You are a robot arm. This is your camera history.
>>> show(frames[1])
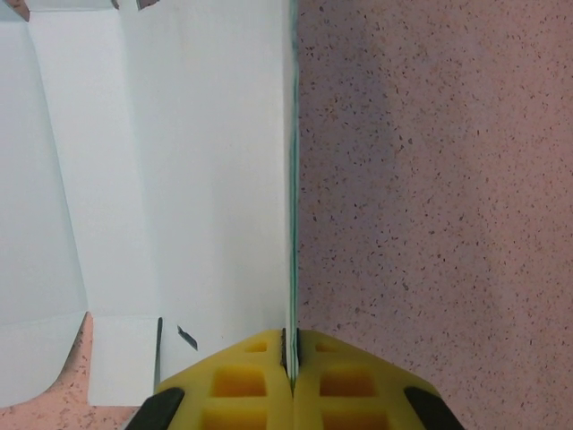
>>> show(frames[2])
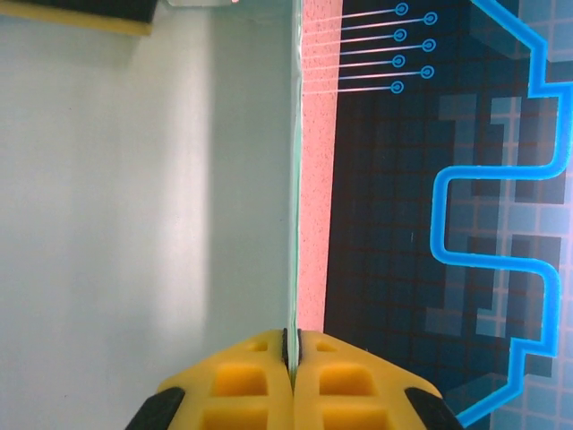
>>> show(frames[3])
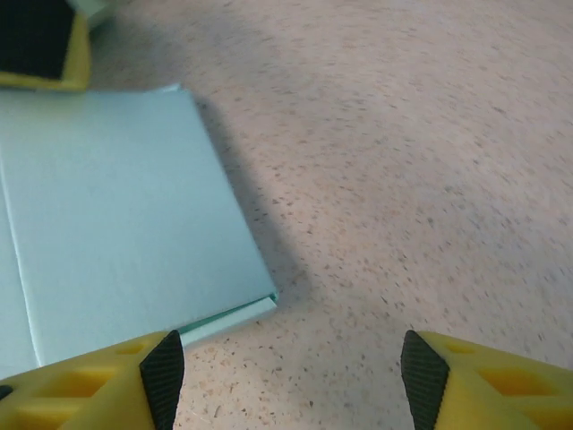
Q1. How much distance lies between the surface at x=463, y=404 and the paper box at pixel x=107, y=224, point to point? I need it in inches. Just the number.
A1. 6.6

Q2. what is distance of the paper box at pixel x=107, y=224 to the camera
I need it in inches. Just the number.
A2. 6.9

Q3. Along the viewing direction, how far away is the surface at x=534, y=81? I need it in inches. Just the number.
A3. 12.1

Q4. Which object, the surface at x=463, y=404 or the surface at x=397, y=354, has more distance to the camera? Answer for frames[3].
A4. surface at x=397, y=354

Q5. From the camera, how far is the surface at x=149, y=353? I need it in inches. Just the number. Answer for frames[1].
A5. 7.6

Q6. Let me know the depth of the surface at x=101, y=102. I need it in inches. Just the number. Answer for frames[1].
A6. 7.0

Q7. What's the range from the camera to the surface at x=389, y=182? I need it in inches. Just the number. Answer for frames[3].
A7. 10.1

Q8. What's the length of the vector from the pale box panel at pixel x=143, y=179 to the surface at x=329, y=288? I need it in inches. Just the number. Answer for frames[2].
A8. 17.0

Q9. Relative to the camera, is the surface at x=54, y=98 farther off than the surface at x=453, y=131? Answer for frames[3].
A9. no

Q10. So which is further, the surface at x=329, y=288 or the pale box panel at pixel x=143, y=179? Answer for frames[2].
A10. surface at x=329, y=288

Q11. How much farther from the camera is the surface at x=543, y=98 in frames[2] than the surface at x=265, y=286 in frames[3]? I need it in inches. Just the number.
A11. 9.7

